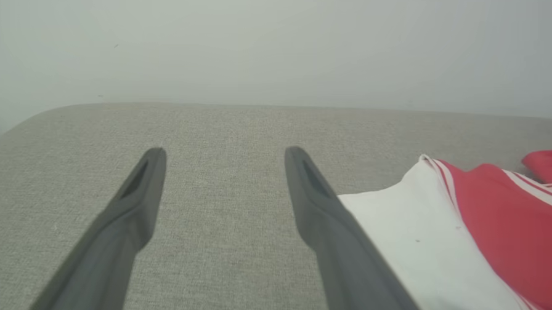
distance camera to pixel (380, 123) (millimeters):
404
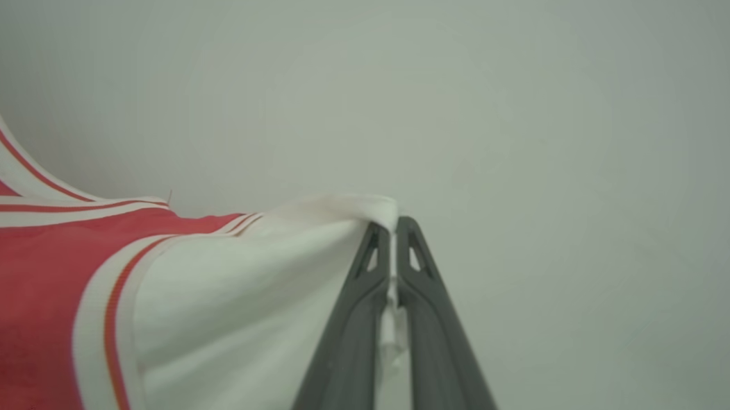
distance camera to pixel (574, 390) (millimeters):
327
